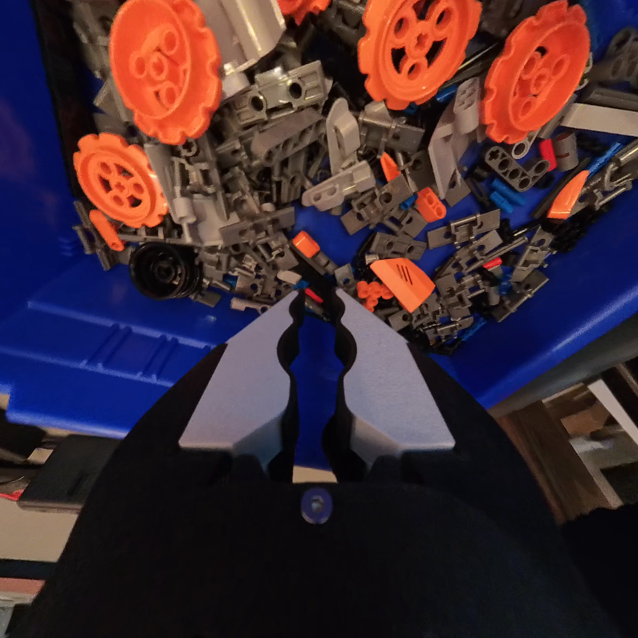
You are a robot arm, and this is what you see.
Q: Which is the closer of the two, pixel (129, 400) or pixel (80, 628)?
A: pixel (80, 628)
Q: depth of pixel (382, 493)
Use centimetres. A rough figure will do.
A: 5
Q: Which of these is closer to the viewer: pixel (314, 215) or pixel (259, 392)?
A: pixel (259, 392)
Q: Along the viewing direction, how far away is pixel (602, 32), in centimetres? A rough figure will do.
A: 10
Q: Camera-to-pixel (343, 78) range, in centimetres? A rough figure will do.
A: 10
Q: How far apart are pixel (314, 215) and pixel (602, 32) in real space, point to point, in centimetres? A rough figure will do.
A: 13
